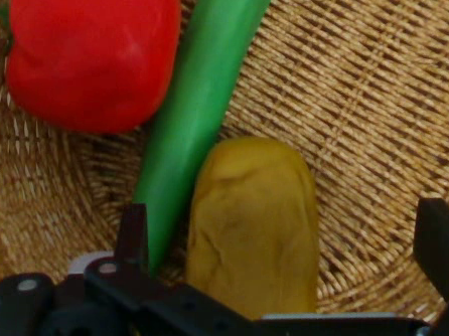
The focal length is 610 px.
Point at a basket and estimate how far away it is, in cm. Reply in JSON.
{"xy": [401, 60], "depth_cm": 27.7}
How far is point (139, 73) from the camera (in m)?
0.217
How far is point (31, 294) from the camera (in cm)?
12.6
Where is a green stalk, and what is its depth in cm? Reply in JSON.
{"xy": [211, 71], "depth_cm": 25.2}
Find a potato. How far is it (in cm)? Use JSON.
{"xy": [252, 223], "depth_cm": 21.0}
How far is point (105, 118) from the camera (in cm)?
22.8
